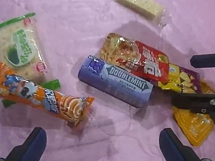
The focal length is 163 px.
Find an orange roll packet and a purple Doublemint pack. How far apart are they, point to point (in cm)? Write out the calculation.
Orange roll packet: pixel (38, 96), depth ≈ 14.0 cm
Purple Doublemint pack: pixel (115, 81), depth ≈ 16.2 cm
Offset in the image plane ≈ 7.2 cm
Depth offset = 16.2 − 14.0 = 2.2 cm
Total distance = √(offset in the image plane² + depth offset²) = √(7.2² + 2.2²) = 7.5 cm
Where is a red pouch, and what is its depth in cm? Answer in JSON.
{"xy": [136, 57], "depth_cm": 18.4}
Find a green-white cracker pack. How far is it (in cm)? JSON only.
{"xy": [22, 50], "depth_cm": 17.8}
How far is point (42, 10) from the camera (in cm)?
23.4
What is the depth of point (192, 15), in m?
0.286
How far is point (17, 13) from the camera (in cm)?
22.6
